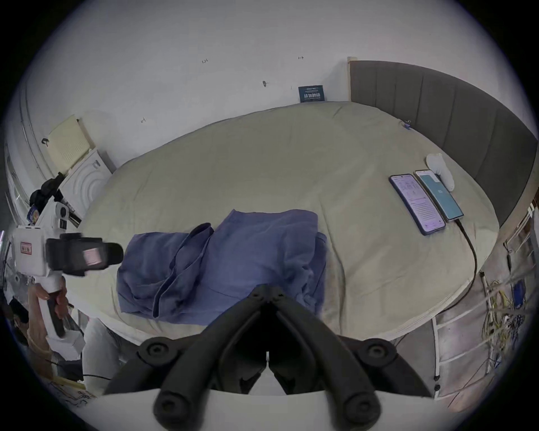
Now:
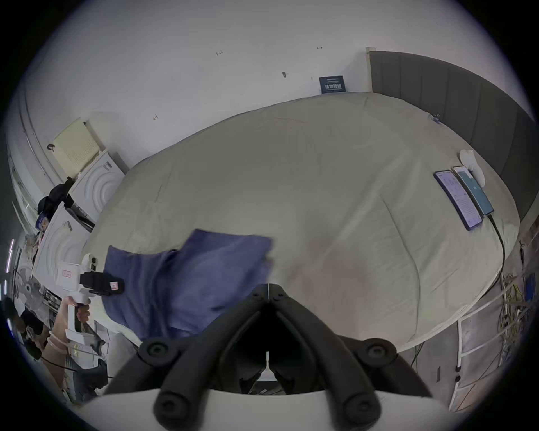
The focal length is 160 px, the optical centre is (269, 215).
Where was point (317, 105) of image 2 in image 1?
[291, 114]
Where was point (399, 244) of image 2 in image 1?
[327, 245]
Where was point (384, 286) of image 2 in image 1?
hidden
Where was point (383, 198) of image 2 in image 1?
[321, 201]
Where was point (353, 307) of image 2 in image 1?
hidden
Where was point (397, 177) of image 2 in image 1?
[343, 181]
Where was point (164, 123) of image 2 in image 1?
[150, 126]
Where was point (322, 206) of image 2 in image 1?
[260, 207]
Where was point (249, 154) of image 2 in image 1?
[215, 161]
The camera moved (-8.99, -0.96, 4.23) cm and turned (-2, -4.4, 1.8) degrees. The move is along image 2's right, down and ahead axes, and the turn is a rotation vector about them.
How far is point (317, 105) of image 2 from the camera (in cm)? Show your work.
Match in image 1: (291, 114)
Lens distortion: too large to triangulate
Depth ≈ 64.6 cm
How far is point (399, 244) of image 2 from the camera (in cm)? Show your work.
Match in image 1: (327, 245)
Lens distortion: too large to triangulate
Depth ≈ 19.4 cm
